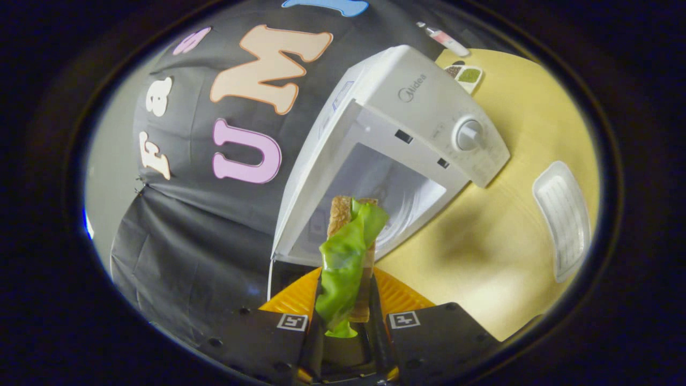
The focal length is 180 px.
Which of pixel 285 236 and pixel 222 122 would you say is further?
pixel 222 122

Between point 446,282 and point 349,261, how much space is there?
0.236 metres

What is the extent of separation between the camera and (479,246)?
0.189 m

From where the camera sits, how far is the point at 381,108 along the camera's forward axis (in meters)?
0.118

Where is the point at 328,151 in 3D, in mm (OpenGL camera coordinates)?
(-15, 53, -169)

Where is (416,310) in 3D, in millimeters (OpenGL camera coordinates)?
(36, -62, -61)

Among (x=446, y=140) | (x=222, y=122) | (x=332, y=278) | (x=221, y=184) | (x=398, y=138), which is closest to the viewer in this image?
(x=332, y=278)

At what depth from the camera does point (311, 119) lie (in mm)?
491

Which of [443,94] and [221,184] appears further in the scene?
[221,184]

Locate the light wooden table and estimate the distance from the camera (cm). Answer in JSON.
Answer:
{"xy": [482, 257], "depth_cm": 17.6}

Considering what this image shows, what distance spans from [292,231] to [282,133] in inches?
16.56

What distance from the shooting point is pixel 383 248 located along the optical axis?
0.334 metres

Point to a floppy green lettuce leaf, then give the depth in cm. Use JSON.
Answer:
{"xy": [349, 252], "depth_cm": 10.0}

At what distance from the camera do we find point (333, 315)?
2.97 inches

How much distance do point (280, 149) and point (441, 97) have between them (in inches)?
21.36

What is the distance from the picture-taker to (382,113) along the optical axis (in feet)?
0.400

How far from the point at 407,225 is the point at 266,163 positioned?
0.529 meters

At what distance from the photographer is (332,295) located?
8.7 cm

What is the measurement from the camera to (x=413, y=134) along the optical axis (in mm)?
137
